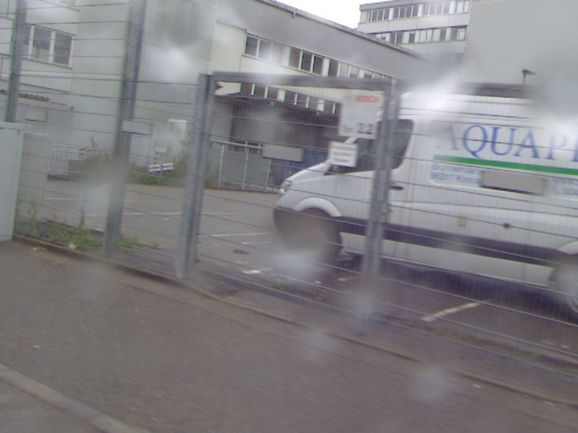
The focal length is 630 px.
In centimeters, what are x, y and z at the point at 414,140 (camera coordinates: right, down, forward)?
(162, -94, 789)

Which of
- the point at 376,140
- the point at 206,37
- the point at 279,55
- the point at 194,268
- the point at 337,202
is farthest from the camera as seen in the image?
the point at 279,55

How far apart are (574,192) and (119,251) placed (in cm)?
551

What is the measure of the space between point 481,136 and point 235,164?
306 cm

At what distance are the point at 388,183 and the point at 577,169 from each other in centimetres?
292

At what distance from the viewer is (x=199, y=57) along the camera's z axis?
143 ft

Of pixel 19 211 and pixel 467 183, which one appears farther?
pixel 19 211

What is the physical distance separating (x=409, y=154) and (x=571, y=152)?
2.02m

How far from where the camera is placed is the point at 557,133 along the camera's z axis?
6935 millimetres

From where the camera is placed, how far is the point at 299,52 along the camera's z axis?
2017 inches

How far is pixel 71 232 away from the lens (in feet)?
31.0

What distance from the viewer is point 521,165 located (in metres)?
7.10

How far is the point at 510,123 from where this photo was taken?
7.22 metres

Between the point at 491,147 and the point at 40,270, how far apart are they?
5322mm

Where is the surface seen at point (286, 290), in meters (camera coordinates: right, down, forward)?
(-0.01, 0.79, 7.13)

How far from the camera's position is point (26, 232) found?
29.8 ft

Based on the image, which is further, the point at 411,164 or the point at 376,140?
the point at 411,164

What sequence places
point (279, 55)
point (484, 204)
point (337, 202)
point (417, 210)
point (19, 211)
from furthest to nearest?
1. point (279, 55)
2. point (19, 211)
3. point (337, 202)
4. point (417, 210)
5. point (484, 204)

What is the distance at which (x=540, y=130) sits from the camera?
7.01m

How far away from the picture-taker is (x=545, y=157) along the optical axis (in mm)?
6962

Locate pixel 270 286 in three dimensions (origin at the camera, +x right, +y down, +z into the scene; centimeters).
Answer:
(-18, 76, 720)

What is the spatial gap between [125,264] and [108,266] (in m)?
0.20

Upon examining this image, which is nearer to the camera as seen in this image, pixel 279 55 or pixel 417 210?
pixel 417 210
